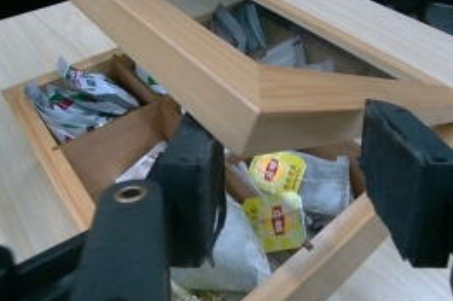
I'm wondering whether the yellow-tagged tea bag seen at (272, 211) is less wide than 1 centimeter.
no
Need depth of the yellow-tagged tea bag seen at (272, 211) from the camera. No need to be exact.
The camera sees the yellow-tagged tea bag seen at (272, 211) at a depth of 19 centimeters.
